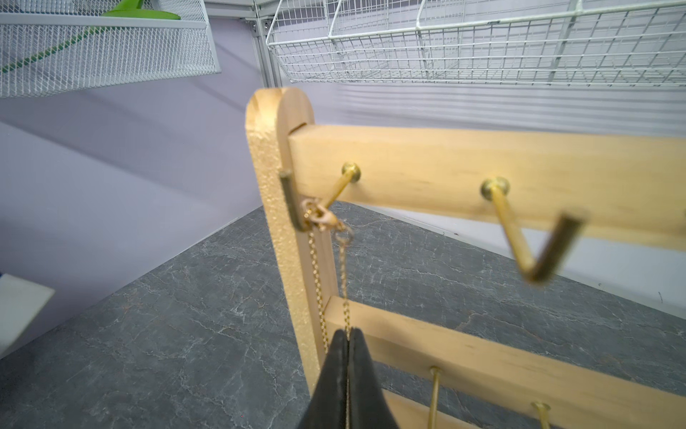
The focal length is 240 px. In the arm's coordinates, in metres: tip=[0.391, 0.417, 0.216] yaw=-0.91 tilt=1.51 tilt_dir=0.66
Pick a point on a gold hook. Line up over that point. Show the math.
Gold hook: at (434, 370)
Going straight down, the gripper lands at: (346, 345)
Error right in the image ≈ 0.039 m
Error up in the image ≈ 0.004 m
Image right, in the arm's axes = (cos(yaw), sin(yaw)) = (cos(-0.91), sin(-0.91)) = (0.614, -0.790)
Image up, in the arm's axes = (-sin(yaw), cos(yaw)) = (0.790, 0.614)
Move = error right × image right + error up × image up = 0.039 × (0.614, -0.790) + 0.004 × (0.790, 0.614) = (0.027, -0.028) m
Target = tip + move = (0.391, 0.417) + (0.027, -0.028) = (0.418, 0.389) m
Distance to move = √(0.027² + (-0.028)²) = 0.039 m
Lined up before moving (within 0.02 m)? 0.039 ≥ 0.02, so no
